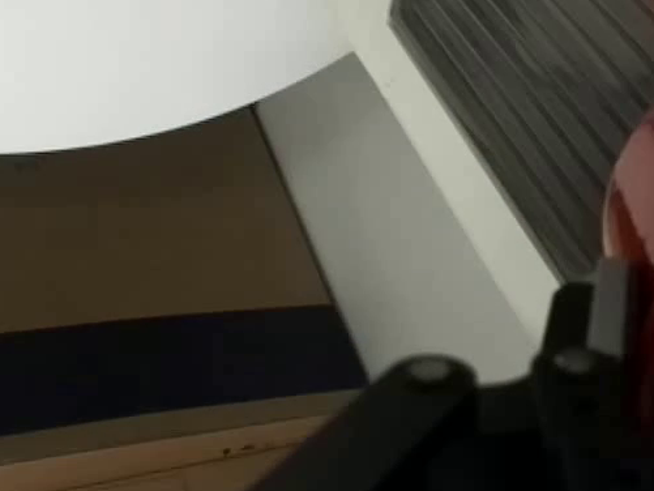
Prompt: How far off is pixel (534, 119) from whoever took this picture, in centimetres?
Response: 34.6 centimetres

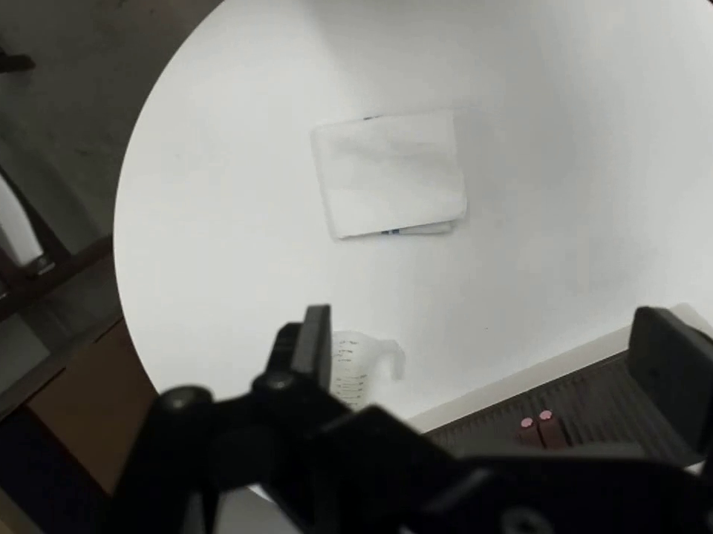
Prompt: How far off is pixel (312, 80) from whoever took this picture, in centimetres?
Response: 65.0 centimetres

